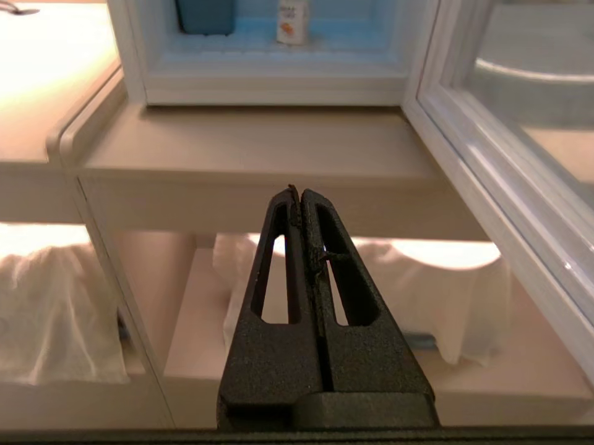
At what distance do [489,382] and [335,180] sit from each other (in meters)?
0.609

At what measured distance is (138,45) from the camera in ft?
1.502

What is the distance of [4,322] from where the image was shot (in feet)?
2.453

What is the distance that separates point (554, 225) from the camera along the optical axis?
287mm

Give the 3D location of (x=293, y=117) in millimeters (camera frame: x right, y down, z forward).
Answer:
(-5, -134, 511)

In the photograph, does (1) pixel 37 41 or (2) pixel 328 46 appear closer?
(2) pixel 328 46

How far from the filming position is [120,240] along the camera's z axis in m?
0.542

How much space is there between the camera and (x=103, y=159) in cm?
43.1

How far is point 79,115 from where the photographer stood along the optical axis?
44.9 centimetres

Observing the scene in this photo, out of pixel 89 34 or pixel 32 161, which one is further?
pixel 89 34

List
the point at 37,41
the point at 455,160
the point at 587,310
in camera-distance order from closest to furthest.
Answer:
1. the point at 587,310
2. the point at 455,160
3. the point at 37,41

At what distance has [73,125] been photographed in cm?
43.2

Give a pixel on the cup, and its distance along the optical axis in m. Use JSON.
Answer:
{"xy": [294, 21], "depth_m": 0.534}

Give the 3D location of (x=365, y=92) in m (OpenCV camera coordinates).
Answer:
(0.084, -0.162, 0.507)

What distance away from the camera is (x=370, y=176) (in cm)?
43.5

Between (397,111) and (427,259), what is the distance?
0.268 metres

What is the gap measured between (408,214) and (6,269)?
0.723 meters

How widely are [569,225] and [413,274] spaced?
16.58 inches
